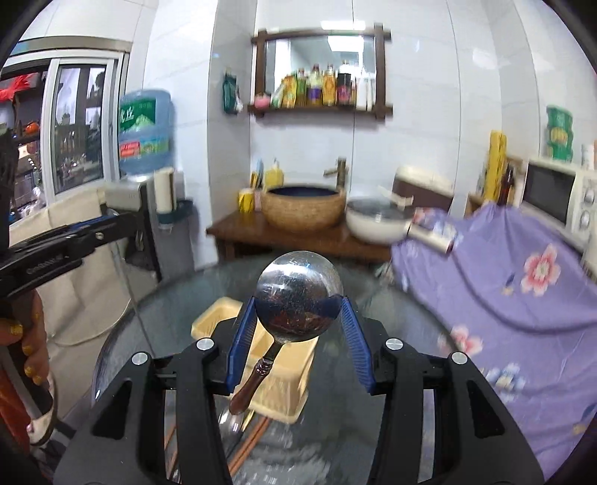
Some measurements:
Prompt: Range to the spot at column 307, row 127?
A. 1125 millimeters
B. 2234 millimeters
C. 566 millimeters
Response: A

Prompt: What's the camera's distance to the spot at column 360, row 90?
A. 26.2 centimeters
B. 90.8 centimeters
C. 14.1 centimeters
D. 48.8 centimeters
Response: B

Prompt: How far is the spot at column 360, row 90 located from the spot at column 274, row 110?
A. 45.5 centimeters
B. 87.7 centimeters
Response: A

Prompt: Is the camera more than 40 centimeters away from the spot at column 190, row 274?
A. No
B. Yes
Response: B

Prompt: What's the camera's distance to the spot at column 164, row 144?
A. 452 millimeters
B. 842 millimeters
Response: B

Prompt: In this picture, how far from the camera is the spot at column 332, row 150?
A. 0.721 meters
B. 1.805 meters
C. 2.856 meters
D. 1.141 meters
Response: D

